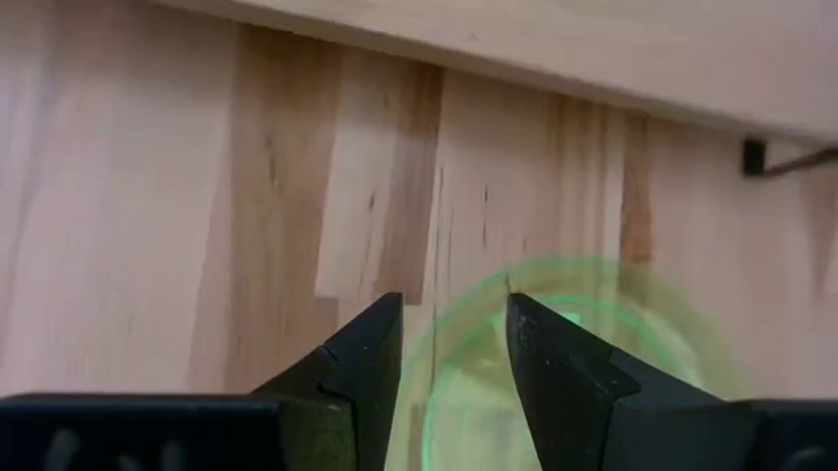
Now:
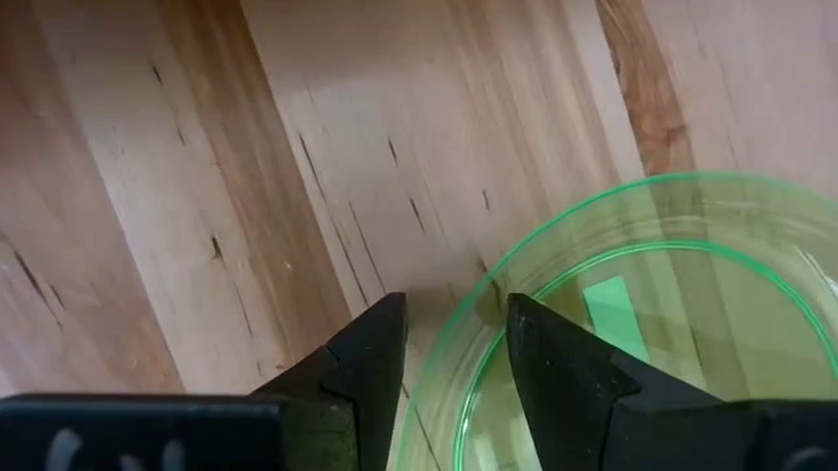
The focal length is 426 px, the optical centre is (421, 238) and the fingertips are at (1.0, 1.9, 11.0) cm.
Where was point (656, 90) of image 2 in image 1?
[640, 229]
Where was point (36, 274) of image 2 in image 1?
[277, 173]
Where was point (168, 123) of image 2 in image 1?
[378, 130]
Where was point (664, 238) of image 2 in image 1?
[616, 305]
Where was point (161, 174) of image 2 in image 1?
[363, 153]
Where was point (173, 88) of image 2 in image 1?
[391, 113]
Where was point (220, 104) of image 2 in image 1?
[410, 132]
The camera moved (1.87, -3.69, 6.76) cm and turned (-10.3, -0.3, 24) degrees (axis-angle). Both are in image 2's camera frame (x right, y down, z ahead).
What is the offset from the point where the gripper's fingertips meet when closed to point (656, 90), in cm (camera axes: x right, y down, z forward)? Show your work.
In image 1: (640, 229)
Lens distortion: small
Corrected for the turn = (640, 229) rotated by (10.3, 0.3, -24) degrees = (612, 60)
Parallax in x = 612 − 656 = -44 px
Pixels from centre = 612 − 421 = 191 px
Depth = (focal length × move right − pixels from centre × move ahead) ÷ parallax = (426 × 1.87 − 191 × 6.76) ÷ (-44) = (796.62 − 1291.16) ÷ (-44) = -494.54 ÷ (-44) = 11.2 cm
Right of the camera = (x − centre x) × depth ÷ focal length = (656 − 421) × 11.2 ÷ 426 = 6.2 cm
Down from the camera = (y − centre y) × depth ÷ focal length = (90 − 238) × 11.2 ÷ 426 = -3.9 cm
From the fingertips = (right, down, depth) − fingertips = (6.2, -3.9, 11.2) − (1.0, 1.9, 11.0) = (5.2, -5.8, 0.2) cm
Between the fingers? no
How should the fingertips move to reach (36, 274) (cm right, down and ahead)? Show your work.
In image 1: (277, 173)
Lens distortion: small
Corrected for the turn = (277, 173) rotated by (10.3, 0.3, -24) degrees = (245, 161)
Parallax in x = 245 − 36 = 209 px
Pixels from centre = 245 − 421 = -176 px
Depth = (focal length × move right − pixels from centre × move ahead) ÷ parallax = (426 × 1.87 − (-176) × 6.76) ÷ 209 = (796.62 − (-1189.76)) ÷ 209 = 1986.38 ÷ 209 = 9.5 cm
Right of the camera ≈ -8.8 cm
Down from the camera ≈ 0.8 cm
From the fingertips = (right, down, depth) − fingertips = (-8.8, 0.8, 9.5) − (1.0, 1.9, 11.0) = (-9.8, -1.1, -1.5) cm
Between the fingers? no
